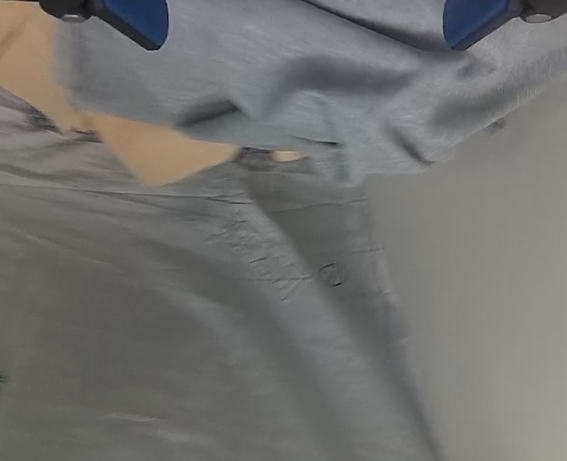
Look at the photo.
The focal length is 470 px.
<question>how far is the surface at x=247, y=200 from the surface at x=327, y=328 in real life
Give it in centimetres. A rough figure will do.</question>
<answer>16</answer>
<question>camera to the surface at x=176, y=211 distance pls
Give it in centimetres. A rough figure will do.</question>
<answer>49</answer>
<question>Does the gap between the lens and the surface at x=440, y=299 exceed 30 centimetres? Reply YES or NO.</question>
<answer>YES.</answer>
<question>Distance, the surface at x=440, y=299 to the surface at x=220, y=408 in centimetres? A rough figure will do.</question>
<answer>24</answer>
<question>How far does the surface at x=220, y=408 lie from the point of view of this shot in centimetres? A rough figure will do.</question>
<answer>39</answer>
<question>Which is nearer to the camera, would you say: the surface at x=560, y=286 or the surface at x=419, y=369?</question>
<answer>surface at x=560, y=286</answer>
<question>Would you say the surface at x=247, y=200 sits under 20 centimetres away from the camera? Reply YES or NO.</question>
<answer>NO.</answer>
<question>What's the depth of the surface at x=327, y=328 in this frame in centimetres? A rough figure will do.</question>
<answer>48</answer>
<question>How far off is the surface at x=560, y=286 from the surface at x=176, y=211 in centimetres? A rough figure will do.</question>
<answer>38</answer>
